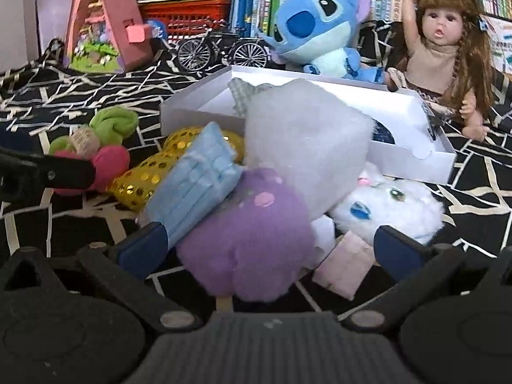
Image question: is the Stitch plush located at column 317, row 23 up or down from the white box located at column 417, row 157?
up
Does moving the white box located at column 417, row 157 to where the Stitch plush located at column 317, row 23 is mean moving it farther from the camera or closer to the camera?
farther
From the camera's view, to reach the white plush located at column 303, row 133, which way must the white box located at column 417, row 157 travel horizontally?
left
